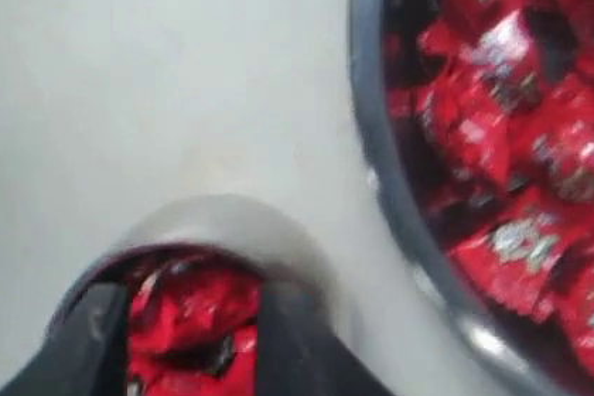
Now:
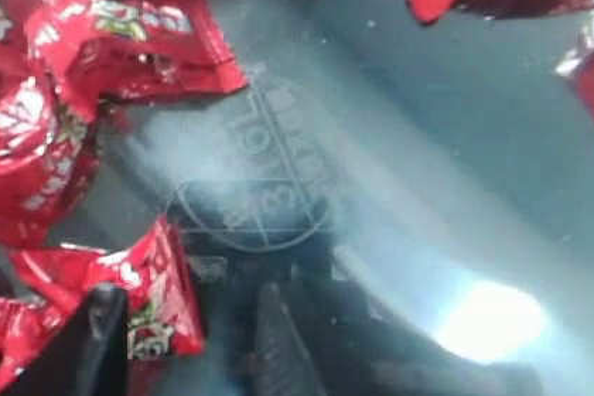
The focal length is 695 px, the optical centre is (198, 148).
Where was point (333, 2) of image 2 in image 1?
out of view
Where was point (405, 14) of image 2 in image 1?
out of view
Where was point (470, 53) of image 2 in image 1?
out of view
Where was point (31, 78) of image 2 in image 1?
out of view
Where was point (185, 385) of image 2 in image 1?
out of view
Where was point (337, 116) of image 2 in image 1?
out of view
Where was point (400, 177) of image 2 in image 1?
out of view
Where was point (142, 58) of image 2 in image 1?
out of view
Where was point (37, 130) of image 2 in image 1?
out of view
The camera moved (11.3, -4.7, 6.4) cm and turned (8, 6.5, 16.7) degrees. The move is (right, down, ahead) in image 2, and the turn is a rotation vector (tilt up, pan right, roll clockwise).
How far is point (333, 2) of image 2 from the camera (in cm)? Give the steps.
In image 1: out of view, so can't triangulate
Estimated depth ~ 15.1 cm
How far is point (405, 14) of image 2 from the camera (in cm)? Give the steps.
In image 1: out of view, so can't triangulate
Estimated depth ~ 14.9 cm
